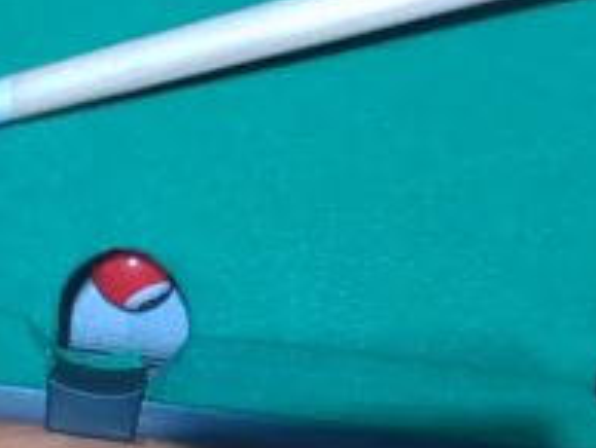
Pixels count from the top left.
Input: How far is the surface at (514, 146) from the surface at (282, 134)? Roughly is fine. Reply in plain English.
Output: Estimated: 6 centimeters.
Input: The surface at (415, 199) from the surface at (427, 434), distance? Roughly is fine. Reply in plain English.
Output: The distance is about 6 centimeters.
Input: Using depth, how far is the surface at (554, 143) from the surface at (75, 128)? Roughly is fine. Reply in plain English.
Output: Just about 13 centimeters.
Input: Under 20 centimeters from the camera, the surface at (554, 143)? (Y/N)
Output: N
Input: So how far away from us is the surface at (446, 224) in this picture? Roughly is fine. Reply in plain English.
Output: Close to 38 centimeters.
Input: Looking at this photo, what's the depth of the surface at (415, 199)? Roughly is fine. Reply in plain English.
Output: Close to 38 centimeters.
